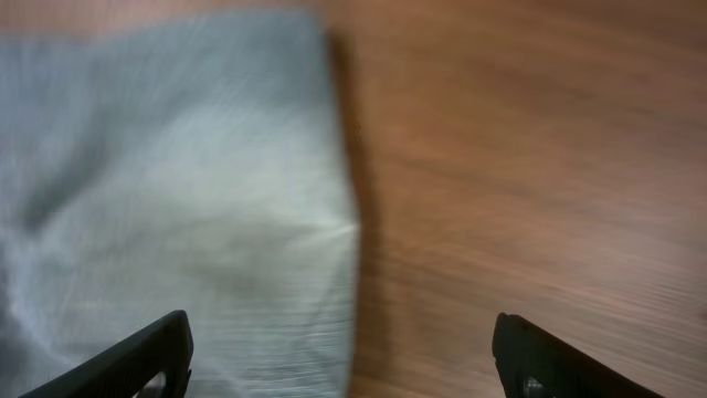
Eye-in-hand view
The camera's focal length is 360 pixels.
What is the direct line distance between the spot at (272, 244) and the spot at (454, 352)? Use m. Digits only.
0.128
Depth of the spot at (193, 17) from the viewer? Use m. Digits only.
0.205
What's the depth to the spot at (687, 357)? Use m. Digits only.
0.207
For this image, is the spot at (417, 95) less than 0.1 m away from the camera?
Nope.
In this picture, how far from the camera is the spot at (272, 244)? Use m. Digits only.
0.216
